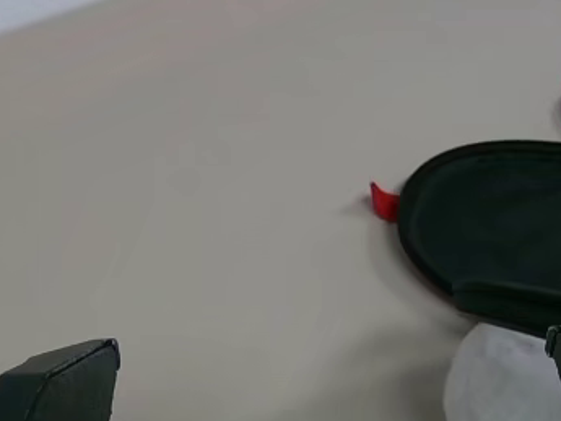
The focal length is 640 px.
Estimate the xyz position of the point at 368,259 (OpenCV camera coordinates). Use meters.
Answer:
(0.042, 0.024, 0.312)

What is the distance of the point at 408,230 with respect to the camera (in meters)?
0.324

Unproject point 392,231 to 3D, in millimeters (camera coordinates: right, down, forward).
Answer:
(57, 11, 329)

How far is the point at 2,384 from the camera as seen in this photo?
0.247 feet

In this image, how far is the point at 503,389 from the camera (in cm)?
18.0

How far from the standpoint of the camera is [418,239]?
0.319 metres

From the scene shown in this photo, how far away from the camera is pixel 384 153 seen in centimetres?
38.7

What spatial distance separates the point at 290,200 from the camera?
0.350m

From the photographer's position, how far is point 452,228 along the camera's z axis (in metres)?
0.327

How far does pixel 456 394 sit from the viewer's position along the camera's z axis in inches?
7.61

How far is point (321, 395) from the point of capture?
0.241m
